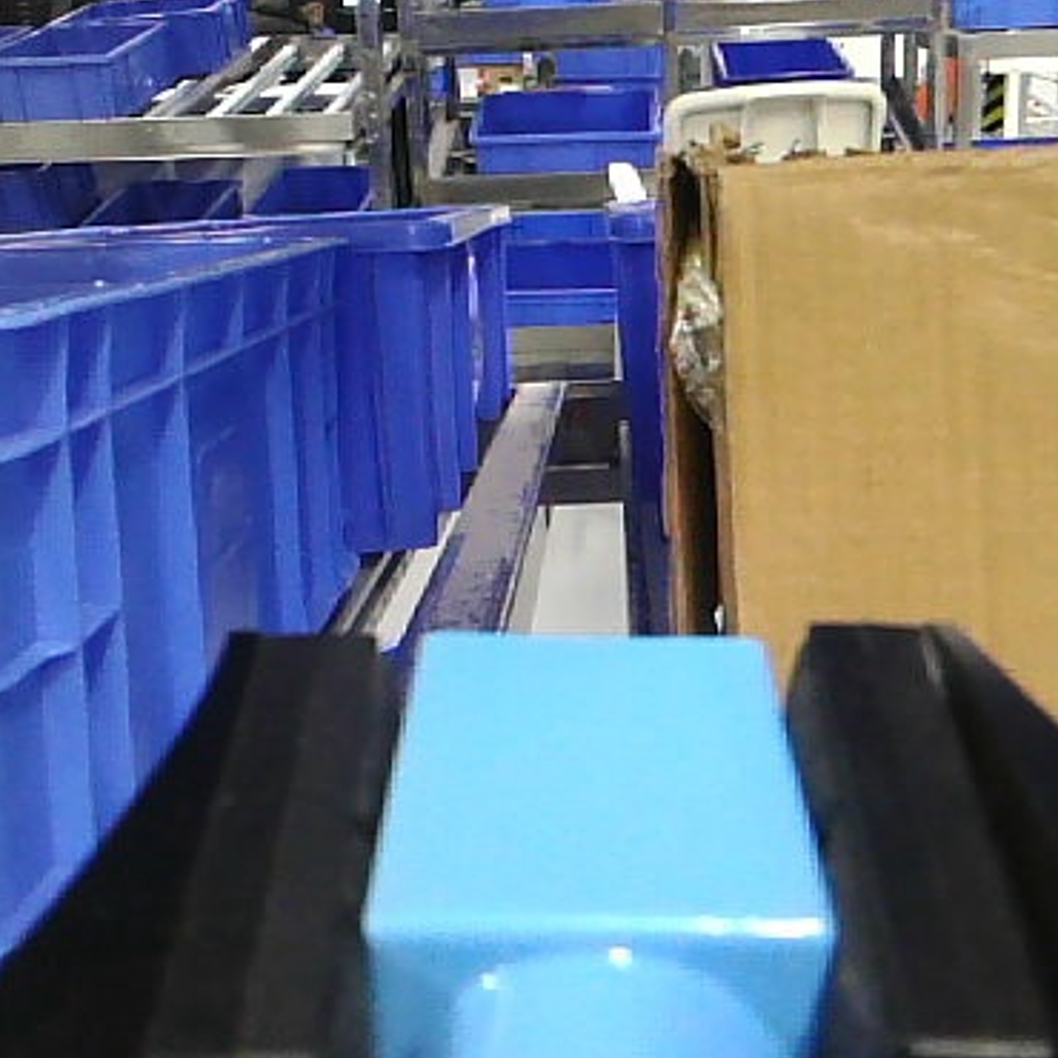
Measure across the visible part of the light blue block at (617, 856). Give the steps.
Real size ≈ 2.7 cm
Endpoints: (376, 856), (816, 856)
Size in pixels = 816 − 376 = 440 px
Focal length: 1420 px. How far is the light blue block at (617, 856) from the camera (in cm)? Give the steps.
Distance from the camera = focal length × real size ÷ size in pixels = 1420 × 2.7 ÷ 440 = 8.7 cm
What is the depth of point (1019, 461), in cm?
36.4
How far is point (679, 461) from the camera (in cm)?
39.4
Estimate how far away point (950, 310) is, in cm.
36.2
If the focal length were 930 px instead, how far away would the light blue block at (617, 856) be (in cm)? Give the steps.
Distance from the camera = focal length × real size ÷ size in pixels = 930 × 2.7 ÷ 440 = 5.7 cm
